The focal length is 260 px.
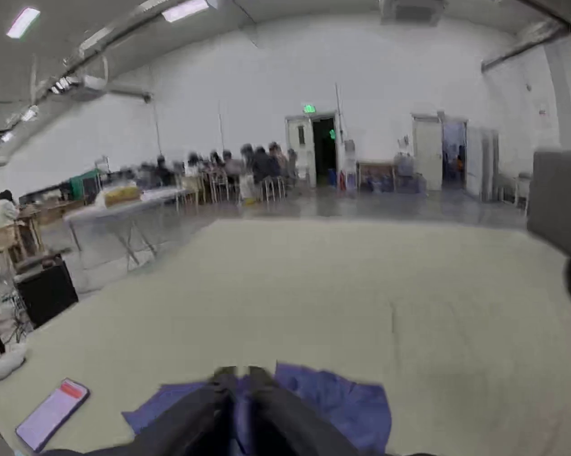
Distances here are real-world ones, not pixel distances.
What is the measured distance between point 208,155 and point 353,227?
744.9 cm

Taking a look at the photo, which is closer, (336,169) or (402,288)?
(402,288)

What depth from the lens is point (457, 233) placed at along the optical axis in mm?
1134

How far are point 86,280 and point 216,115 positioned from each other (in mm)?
6638

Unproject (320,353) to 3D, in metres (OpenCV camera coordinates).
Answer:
(0.072, 0.229, 0.435)

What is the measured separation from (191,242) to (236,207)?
387.8 centimetres

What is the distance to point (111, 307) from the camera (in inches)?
23.20

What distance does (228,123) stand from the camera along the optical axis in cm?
740.8

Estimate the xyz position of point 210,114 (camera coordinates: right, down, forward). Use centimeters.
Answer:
(-221.9, -365.9, 742.4)

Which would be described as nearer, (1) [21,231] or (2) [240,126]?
(1) [21,231]

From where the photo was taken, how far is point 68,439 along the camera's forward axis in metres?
0.19

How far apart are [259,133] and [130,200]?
6.98 m

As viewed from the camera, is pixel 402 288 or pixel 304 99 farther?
pixel 304 99

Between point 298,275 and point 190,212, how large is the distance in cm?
455.1

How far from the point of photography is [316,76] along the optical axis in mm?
6572

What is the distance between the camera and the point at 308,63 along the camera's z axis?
6493mm

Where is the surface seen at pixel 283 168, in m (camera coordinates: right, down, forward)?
(-0.015, -1.362, 5.842)

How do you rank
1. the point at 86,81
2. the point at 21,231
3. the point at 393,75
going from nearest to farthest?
1. the point at 21,231
2. the point at 86,81
3. the point at 393,75

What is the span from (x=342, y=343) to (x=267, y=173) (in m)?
4.83

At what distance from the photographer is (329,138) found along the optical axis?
7244 mm

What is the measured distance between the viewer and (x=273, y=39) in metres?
6.43

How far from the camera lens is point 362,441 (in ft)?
0.79

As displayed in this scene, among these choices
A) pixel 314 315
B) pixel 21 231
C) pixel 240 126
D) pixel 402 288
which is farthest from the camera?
pixel 240 126
